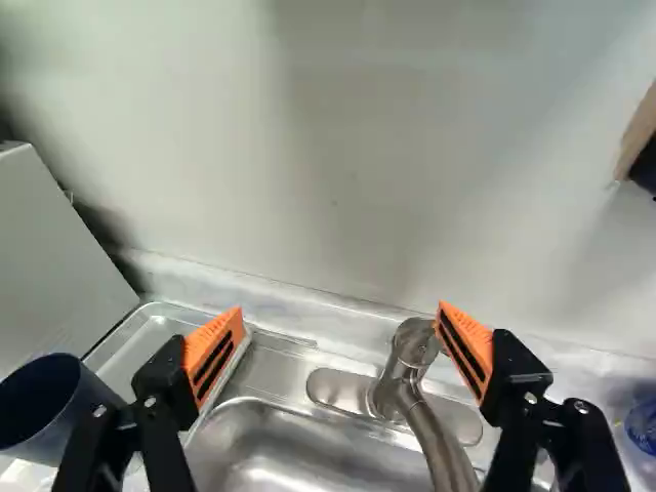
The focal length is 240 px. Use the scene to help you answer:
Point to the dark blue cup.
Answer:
(51, 405)

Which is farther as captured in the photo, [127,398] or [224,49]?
[127,398]

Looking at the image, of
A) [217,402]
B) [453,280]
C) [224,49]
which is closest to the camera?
[224,49]

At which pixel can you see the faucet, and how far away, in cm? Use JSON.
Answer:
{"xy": [409, 383], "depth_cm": 27.1}

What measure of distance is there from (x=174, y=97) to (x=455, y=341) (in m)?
0.366

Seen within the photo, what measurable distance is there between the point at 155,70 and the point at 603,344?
67.2cm

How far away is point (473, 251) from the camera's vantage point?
30.0cm

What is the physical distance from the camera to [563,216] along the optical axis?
24.8 cm

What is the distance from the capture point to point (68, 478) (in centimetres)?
7.5

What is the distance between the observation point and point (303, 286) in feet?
1.393

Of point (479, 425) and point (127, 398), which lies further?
point (127, 398)

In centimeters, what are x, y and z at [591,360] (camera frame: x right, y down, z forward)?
(36.5, 15.1, 33.9)

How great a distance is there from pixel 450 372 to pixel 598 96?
15.39 inches

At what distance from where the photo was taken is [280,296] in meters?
0.420

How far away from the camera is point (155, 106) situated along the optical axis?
0.286 metres

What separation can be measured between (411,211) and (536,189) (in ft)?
0.396

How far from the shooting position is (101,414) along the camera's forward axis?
0.098 m

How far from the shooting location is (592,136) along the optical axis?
20.1cm

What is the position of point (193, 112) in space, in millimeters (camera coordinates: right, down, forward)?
(-165, -164, 278)
